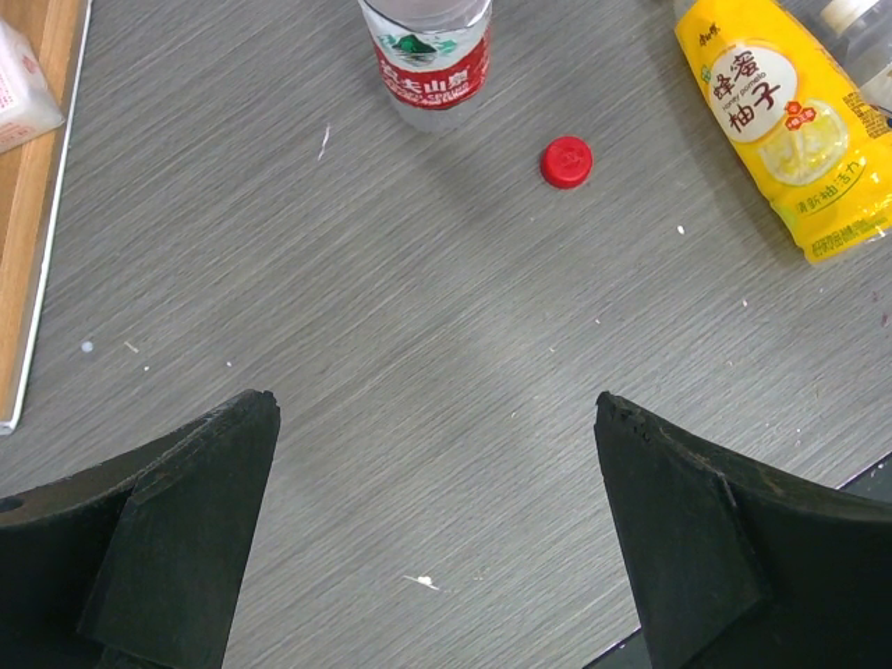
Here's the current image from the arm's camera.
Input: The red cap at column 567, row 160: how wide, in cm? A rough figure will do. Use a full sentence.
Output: A gripper closing on the red cap at column 567, row 160 needs an opening of about 3 cm.
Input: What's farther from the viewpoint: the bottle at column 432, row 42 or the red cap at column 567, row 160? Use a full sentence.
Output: Seen from the camera, of the bottle at column 432, row 42 and the red cap at column 567, row 160 the further one is the red cap.
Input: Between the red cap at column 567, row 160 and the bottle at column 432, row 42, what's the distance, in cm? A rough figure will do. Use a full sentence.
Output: distance from the red cap at column 567, row 160 to the bottle at column 432, row 42 is roughly 13 cm
